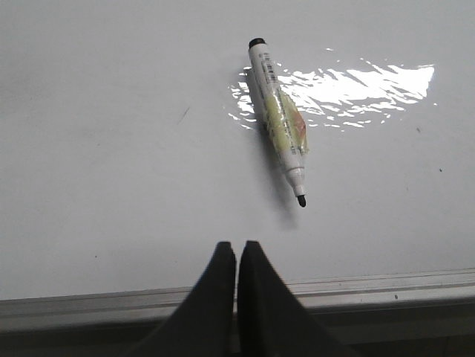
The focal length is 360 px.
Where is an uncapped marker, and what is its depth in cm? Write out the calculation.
Pixel: (277, 121)
Edge pixels: (265, 129), (300, 113)
Apparent size = sqrt((300 - 265)^2 + (129 - 113)^2) = 38 px
Actual size ≈ 2.8 cm
Distance from the camera = focal length * actual size / apparent size = 360 * 2.8 / 38 = 26.5 cm
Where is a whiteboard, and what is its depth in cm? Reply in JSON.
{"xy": [112, 149], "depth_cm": 27.1}
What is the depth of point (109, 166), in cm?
26.6
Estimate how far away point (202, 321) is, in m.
0.071
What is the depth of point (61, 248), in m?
0.246
